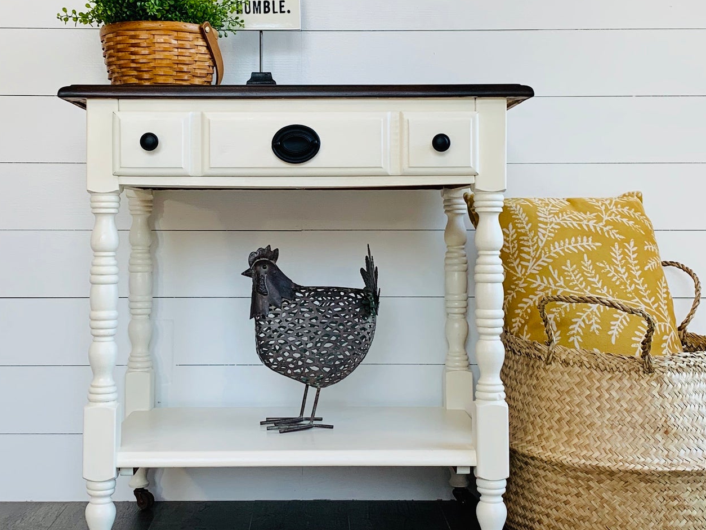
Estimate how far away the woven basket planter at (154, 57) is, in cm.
136.5
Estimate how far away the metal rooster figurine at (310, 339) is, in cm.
139.2
